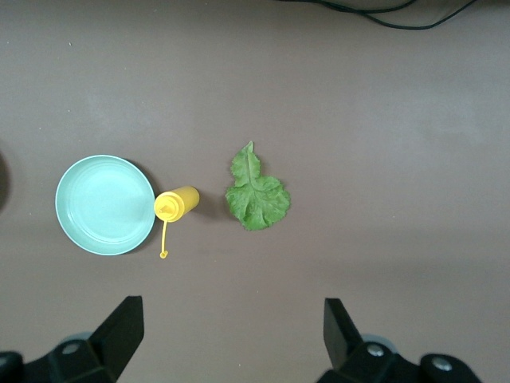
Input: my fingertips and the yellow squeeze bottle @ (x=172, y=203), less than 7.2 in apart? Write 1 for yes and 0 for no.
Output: 0
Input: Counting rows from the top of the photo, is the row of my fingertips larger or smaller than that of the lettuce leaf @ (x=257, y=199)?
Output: larger
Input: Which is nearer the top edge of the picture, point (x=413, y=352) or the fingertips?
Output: the fingertips
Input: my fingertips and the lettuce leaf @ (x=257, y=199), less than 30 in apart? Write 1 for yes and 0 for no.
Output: 1
